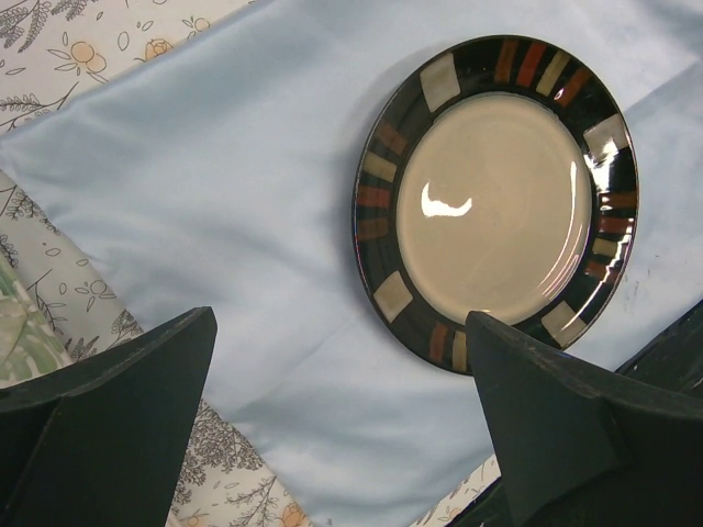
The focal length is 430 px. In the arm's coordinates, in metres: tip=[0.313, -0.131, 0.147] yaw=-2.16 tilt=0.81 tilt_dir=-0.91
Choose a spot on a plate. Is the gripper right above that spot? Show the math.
Plate: at (494, 198)
Spot straight below the gripper: (278, 273)
Gap right in the image ≈ 0.148 m
Gap up in the image ≈ 0.048 m
Image right, in the arm's axes = (cos(yaw), sin(yaw)) = (cos(-2.16), sin(-2.16)) = (-0.556, -0.831)
Image up, in the arm's axes = (-sin(yaw), cos(yaw)) = (0.831, -0.556)
Move = gap right × image right + gap up × image up = 0.148 × (-0.556, -0.831) + 0.048 × (0.831, -0.556) = (-0.042, -0.150) m
New position = tip + move = (0.313, -0.131) + (-0.042, -0.150) = (0.271, -0.281) m
Distance to move = √((-0.042)² + (-0.150)²) = 0.156 m
Lined up (within 0.02 m)? 0.156 ≥ 0.02, so no
